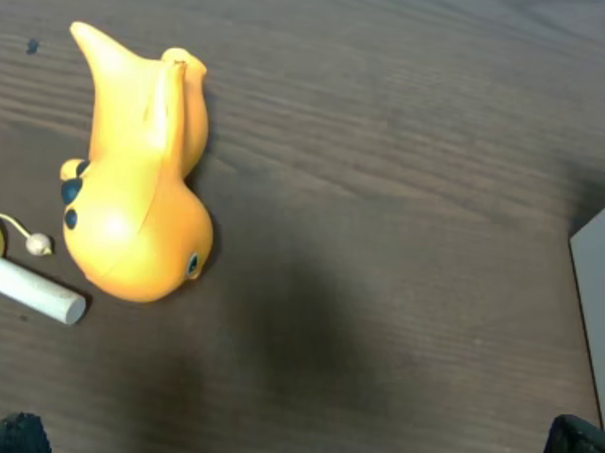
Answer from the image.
range to the yellow duck toy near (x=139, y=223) (inches)	8.7
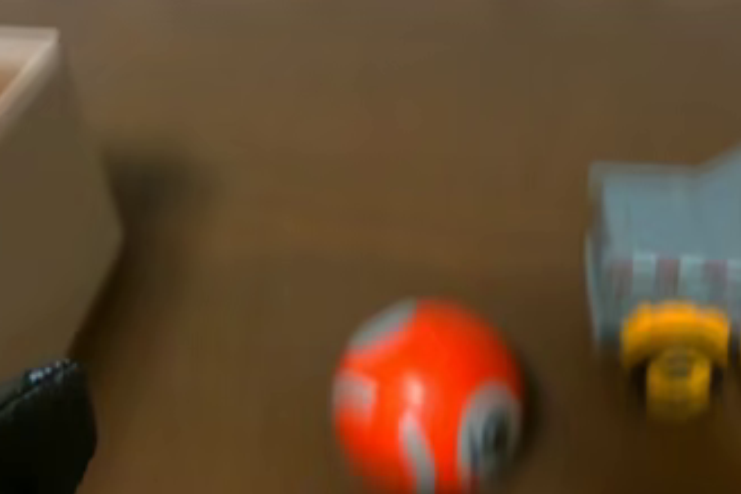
range to the red ball (inches)	8.1
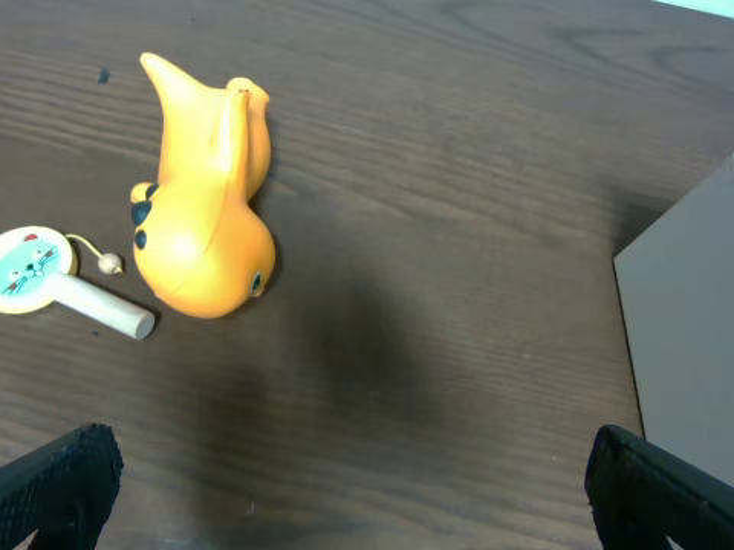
range to the orange duck-shaped toy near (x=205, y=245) (inches)	8.7
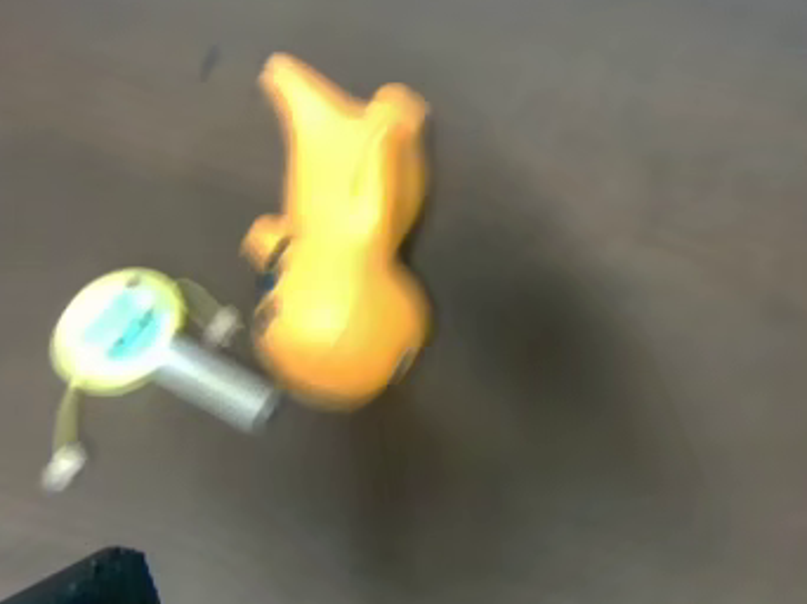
range to the orange toy (inches)	11.3
